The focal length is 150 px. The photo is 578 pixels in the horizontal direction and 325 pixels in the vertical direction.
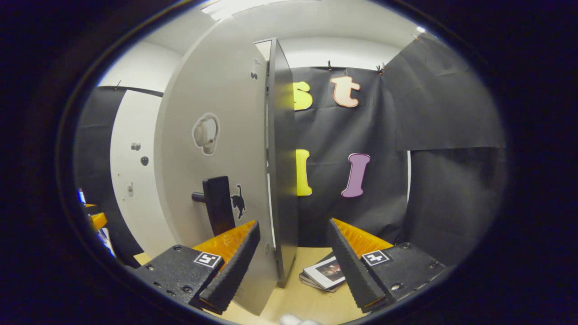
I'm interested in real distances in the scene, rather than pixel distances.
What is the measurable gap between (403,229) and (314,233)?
1.946 feet

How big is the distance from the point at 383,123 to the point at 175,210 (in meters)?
1.005

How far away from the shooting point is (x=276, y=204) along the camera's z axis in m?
0.319

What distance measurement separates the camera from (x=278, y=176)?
1.104 feet

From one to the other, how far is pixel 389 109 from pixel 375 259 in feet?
3.307

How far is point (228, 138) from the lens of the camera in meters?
0.185

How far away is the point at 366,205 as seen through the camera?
2.553 feet

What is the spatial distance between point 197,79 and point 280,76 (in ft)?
1.076

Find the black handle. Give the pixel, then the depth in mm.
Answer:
(216,202), 103 mm

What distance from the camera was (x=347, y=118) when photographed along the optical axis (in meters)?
0.784

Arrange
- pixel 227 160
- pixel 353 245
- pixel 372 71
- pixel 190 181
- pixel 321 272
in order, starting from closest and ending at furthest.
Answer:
pixel 353 245 < pixel 190 181 < pixel 227 160 < pixel 321 272 < pixel 372 71

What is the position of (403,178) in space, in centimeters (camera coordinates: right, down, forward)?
(71.4, 8.7, 70.2)

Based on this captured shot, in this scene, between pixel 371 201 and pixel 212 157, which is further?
pixel 371 201

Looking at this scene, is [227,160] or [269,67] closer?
[227,160]

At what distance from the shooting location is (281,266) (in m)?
0.336

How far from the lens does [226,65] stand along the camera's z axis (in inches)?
5.98

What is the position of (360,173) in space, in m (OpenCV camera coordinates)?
(0.417, 0.049, 0.783)

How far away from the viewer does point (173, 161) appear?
0.323 ft
